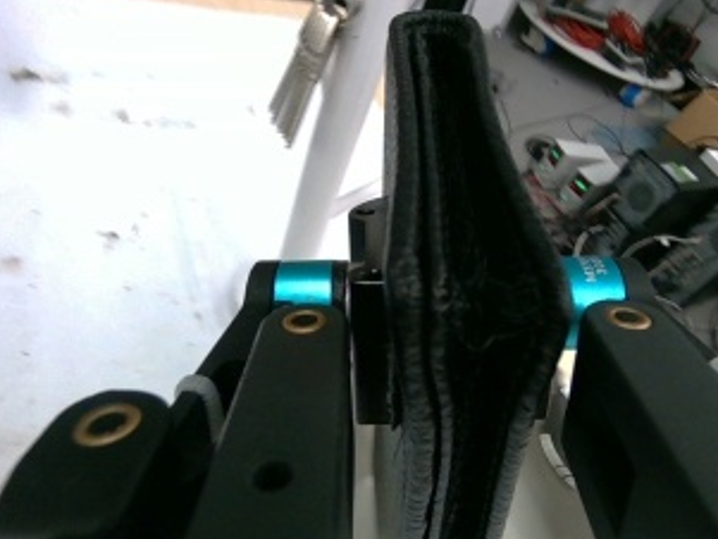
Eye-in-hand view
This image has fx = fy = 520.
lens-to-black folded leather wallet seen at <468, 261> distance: 77 mm
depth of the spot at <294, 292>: 93 mm
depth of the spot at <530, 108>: 2256 mm
